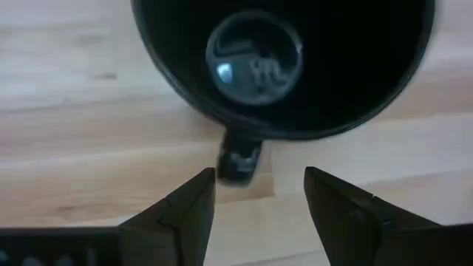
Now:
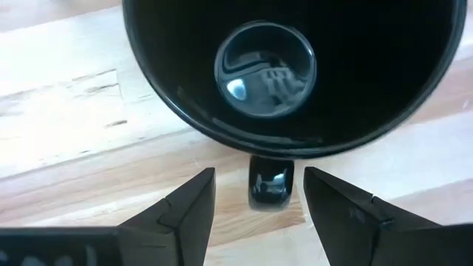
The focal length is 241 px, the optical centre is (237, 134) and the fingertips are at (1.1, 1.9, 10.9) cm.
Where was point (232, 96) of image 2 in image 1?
[219, 78]
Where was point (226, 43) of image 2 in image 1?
[220, 27]
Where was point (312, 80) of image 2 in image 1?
[296, 76]
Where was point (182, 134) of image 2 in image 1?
[165, 99]
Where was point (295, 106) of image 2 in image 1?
[276, 98]
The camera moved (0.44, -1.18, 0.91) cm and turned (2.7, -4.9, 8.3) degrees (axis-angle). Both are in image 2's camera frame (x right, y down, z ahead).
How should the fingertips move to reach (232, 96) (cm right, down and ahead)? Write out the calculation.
Match in image 1: (219, 78)
Lens distortion: small
With the camera's turn undone = (219, 78) rotated by (-2.7, 4.9, -8.3) degrees = (233, 92)
Shift in y = 92 - 96 = -4 px, too small to triangulate
Depth by eye ~ 15.1 cm
Right of the camera = (x - centre x) * depth / focal length = (232 - 237) * 15.1 / 241 = -0.3 cm
Down from the camera = (y - centre y) * depth / focal length = (96 - 134) * 15.1 / 241 = -2.4 cm
From the fingertips = (right, down, depth) - fingertips = (-0.3, -2.4, 15.1) - (1.1, 1.9, 10.9) = (-1.4, -4.3, 4.2) cm
Is that point where the fingertips would close? no
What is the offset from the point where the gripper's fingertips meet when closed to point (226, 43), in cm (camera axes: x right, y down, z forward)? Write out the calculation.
Match in image 1: (220, 27)
Lens distortion: small
With the camera's turn undone = (220, 27) rotated by (-2.7, 4.9, -8.3) degrees = (227, 43)
Shift in x = 227 - 226 = 1 px, too small to triangulate
Depth by eye ~ 15.1 cm
Right of the camera = (x - centre x) * depth / focal length = (226 - 237) * 15.1 / 241 = -0.7 cm
Down from the camera = (y - centre y) * depth / focal length = (43 - 134) * 15.1 / 241 = -5.7 cm
From the fingertips = (right, down, depth) - fingertips = (-0.7, -5.7, 15.1) - (1.1, 1.9, 10.9) = (-1.8, -7.6, 4.2) cm
Is that point where the fingertips would close? no
